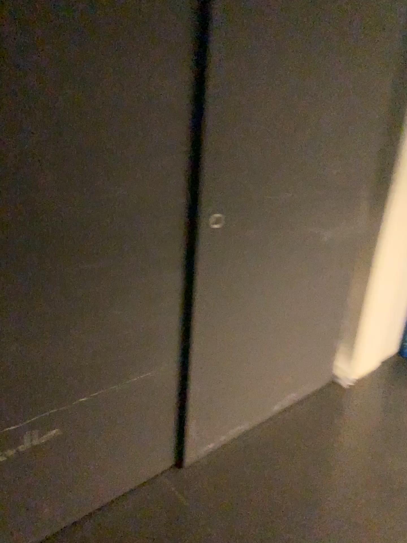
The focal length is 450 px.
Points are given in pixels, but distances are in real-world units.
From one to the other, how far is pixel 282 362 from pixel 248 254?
0.71 meters

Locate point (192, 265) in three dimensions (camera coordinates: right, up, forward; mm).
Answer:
(-34, 1, 1573)

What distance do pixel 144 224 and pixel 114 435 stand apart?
0.78 meters

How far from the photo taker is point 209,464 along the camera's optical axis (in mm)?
1896

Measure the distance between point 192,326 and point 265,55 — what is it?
3.16 feet

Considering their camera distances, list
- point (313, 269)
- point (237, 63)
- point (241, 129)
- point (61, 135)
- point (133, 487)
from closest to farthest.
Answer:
point (61, 135) < point (237, 63) < point (241, 129) < point (133, 487) < point (313, 269)

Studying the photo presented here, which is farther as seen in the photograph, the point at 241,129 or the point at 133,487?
the point at 133,487

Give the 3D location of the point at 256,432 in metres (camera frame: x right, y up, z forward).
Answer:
(0.25, -0.77, 2.09)

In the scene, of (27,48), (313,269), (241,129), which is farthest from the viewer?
(313,269)

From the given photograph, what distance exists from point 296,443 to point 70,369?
116 cm

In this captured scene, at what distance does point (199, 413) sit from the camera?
1.88 meters

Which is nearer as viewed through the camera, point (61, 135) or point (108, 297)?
point (61, 135)

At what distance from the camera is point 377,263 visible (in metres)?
2.43

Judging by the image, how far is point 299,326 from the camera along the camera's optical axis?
2.19 metres

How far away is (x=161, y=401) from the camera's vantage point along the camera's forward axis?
5.74 feet

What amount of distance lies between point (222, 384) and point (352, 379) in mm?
992

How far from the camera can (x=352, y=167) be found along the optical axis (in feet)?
6.80

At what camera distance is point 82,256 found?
131 centimetres

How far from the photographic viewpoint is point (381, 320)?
2.63 m

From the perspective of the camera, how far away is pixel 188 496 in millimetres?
1738

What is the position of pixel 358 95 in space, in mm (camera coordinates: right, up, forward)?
(658, 719, 1912)

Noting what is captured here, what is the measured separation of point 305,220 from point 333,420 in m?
1.00

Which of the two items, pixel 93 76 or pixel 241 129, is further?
pixel 241 129
